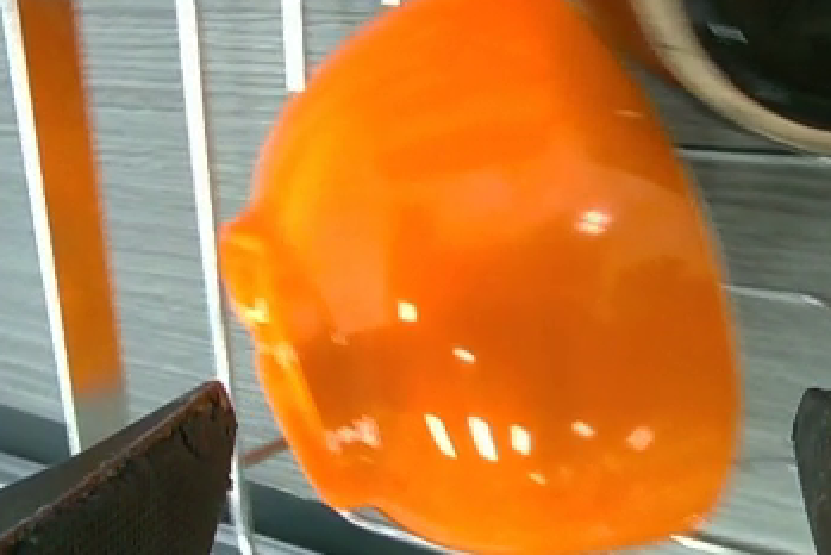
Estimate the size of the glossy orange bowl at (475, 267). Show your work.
Actual span ≈ 9.4 cm
Edges: (380, 18), (575, 553)
Apparent span = √((575 − 380)² + (553 − 18)²) = 569 px
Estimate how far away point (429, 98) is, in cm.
13.9
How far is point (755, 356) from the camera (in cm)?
23.7
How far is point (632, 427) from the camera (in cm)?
14.0
